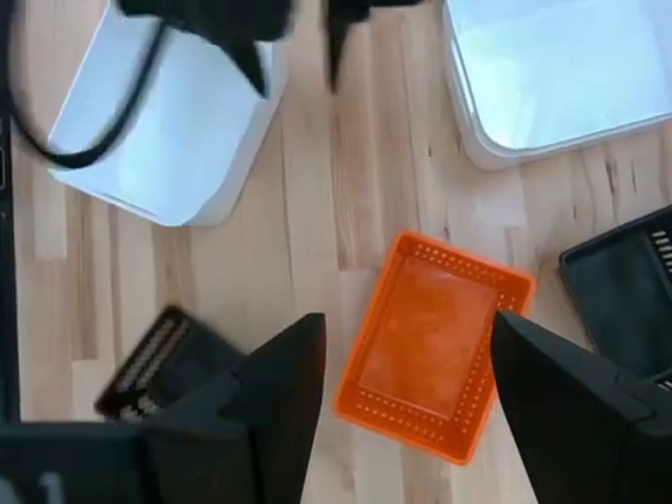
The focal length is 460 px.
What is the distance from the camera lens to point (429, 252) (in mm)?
374

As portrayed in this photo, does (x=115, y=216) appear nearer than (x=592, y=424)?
No

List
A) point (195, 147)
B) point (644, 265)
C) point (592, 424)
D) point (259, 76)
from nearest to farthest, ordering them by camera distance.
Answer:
point (592, 424), point (259, 76), point (644, 265), point (195, 147)

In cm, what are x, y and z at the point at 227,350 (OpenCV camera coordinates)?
(-9.8, 9.0, 41.9)

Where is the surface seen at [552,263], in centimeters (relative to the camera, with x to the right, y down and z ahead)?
(20.0, 1.1, 40.6)

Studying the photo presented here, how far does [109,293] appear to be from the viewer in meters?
0.45

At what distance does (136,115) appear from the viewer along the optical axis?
456 mm

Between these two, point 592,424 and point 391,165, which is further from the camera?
point 391,165

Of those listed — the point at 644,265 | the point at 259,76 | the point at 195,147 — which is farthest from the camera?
the point at 195,147

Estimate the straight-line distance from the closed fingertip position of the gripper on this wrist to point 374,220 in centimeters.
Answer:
32.4

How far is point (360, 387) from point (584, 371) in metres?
0.34

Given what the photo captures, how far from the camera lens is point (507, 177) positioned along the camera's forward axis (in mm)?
415

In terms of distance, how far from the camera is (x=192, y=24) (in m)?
0.27

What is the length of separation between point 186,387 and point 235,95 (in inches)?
11.00

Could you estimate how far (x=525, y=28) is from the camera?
390 mm

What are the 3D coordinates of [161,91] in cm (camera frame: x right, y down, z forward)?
(-17.2, -15.9, 45.8)

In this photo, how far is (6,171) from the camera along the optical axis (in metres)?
0.46

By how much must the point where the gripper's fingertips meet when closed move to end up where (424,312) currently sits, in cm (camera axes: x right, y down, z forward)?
(6.4, 3.6, 29.8)

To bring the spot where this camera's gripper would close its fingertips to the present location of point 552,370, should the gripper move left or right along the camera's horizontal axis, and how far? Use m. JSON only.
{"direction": "right", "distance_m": 0.019}

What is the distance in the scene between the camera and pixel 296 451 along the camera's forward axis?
0.258 ft

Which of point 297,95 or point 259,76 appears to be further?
point 297,95

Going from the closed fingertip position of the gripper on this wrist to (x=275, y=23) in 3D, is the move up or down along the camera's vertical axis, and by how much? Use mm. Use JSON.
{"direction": "up", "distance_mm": 132}

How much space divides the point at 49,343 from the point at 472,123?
445mm

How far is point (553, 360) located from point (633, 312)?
15.40 inches

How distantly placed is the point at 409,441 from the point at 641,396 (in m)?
0.31

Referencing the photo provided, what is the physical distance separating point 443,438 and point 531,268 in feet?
0.56

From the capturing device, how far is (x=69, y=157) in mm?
417
